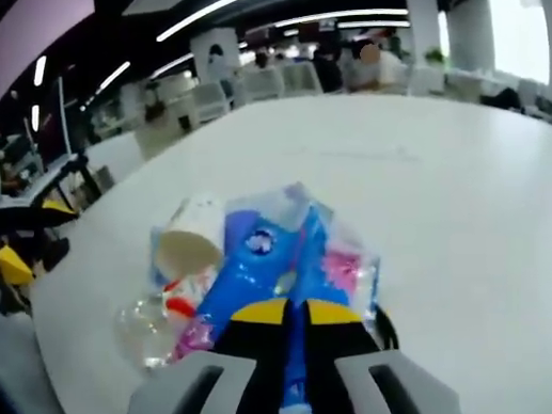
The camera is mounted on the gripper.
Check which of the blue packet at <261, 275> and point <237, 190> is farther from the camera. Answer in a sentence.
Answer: Of the blue packet at <261, 275> and point <237, 190>, the camera is farther from point <237, 190>.
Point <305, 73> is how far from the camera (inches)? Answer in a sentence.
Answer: From where the picture was taken, point <305, 73> is about 74.8 inches away.
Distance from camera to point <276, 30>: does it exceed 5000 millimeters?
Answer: No.
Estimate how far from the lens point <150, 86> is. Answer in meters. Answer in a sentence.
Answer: The depth of point <150, 86> is 4.641 meters.
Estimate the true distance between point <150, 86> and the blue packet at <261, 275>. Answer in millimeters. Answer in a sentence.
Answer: The vector from point <150, 86> to the blue packet at <261, 275> has a length of 6421 millimeters.
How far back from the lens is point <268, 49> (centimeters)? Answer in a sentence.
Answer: The distance from the camera to point <268, 49> is 280.1 centimeters.
